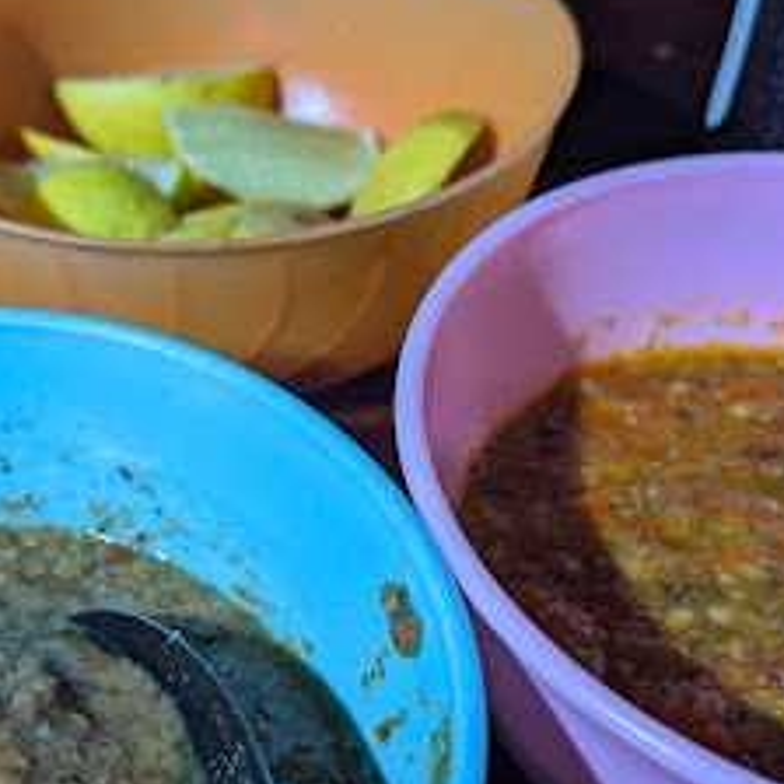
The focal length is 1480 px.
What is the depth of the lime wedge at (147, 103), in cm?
32.4
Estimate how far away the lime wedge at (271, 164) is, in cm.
30.4
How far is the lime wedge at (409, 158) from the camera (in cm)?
29.6
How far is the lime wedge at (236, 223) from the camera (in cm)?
28.5
